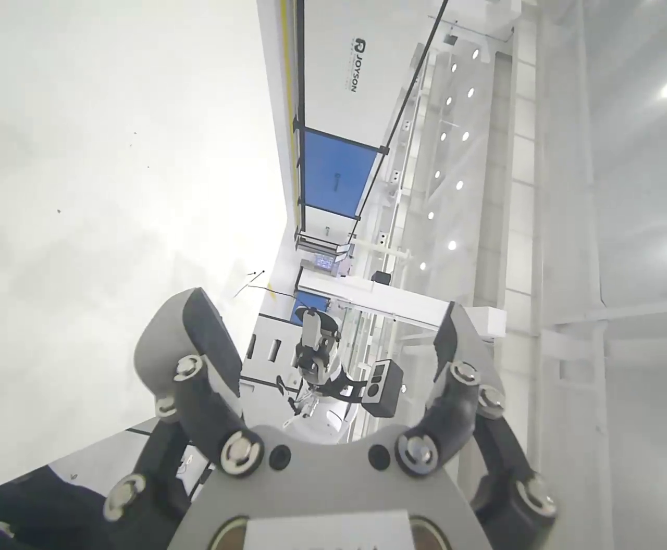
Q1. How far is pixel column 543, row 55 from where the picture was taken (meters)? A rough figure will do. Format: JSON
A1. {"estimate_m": 3.6}

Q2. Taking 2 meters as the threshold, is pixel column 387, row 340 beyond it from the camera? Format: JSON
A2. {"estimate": true}

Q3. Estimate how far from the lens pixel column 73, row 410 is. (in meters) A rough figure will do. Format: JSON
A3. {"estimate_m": 0.2}

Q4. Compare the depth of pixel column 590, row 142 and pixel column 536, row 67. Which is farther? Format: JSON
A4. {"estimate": "pixel column 536, row 67"}

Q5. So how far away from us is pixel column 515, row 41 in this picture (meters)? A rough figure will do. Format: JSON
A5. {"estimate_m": 3.8}

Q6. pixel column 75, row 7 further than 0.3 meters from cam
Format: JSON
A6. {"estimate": false}

